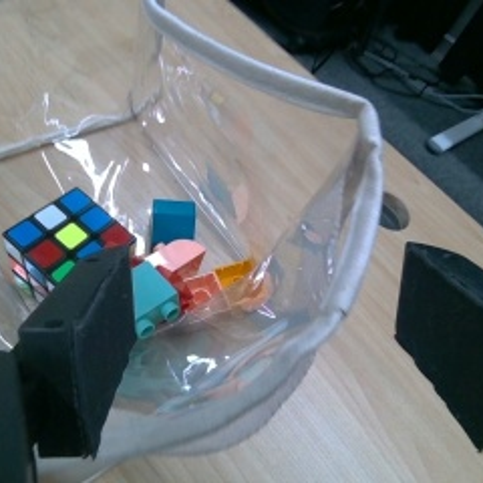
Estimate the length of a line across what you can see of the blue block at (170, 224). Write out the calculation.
Actual size ≈ 3.2 cm
Endpoints: (151, 224), (196, 224)
Apparent size = 196 − 151 = 45 px
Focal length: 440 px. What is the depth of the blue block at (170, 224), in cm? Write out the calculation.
Distance from the camera = focal length × actual size / apparent size = 440 × 3.2 / 45 = 31.3 cm
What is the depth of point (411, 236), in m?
0.43
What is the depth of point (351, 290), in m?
0.13
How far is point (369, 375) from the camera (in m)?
0.33
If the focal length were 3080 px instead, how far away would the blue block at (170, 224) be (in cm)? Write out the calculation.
Distance from the camera = focal length × actual size / apparent size = 3080 × 3.2 / 45 = 219.0 cm
